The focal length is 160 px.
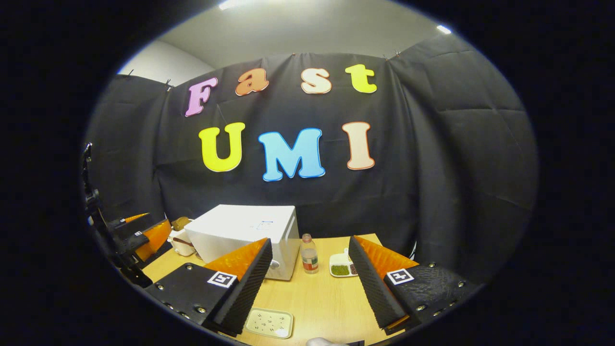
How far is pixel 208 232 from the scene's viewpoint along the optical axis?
1.361ft

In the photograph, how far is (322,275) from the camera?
1.608 ft

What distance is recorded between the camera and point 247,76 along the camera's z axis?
0.76 meters

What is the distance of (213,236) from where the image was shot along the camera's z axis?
0.41 metres

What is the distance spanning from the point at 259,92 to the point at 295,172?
614 millimetres

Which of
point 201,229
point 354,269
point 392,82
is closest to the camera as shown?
point 201,229

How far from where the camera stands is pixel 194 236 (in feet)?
1.40

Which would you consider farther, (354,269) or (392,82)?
(392,82)

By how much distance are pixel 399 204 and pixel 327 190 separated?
1.565 ft

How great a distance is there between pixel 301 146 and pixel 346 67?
0.71 meters

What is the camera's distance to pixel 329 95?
797mm

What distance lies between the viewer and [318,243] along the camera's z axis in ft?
2.42

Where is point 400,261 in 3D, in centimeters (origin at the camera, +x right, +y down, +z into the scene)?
(6.8, 7.1, 8.2)

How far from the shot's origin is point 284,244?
0.45 metres

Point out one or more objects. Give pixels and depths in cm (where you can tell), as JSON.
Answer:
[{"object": "pale flat socket strip", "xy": [269, 323]}, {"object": "clear bottle", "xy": [309, 259]}, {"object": "microwave", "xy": [245, 230], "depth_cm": 44.5}]

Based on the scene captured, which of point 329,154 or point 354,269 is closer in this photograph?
point 354,269

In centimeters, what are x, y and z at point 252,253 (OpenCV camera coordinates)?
(-4.7, 7.3, 10.8)

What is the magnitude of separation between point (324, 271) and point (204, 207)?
2.829ft
